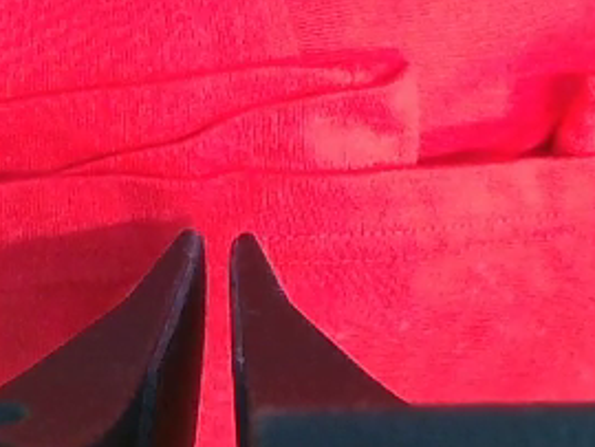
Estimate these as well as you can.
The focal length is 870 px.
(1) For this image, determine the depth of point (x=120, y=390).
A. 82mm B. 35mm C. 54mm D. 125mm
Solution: A
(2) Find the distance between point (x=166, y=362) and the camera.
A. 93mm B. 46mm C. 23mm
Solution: A
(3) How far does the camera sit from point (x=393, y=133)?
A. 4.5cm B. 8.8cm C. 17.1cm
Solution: C
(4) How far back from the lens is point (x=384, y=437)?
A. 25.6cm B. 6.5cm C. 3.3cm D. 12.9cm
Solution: C
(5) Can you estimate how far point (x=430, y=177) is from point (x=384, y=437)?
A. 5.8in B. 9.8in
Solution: A
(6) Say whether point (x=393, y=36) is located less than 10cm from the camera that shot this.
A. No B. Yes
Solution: A
